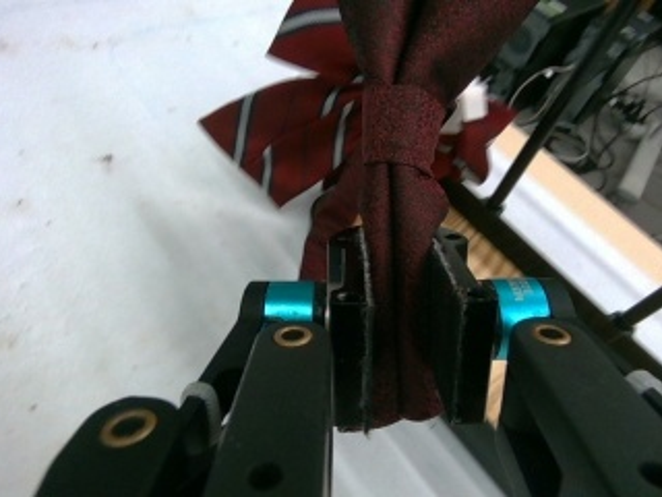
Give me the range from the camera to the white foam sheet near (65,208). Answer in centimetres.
23.8
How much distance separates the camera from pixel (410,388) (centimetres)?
8.8
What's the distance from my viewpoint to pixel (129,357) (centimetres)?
19.9
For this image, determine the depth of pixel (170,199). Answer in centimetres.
25.3
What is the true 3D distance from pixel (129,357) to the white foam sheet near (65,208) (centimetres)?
9.3
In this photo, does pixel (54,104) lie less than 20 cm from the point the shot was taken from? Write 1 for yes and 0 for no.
0
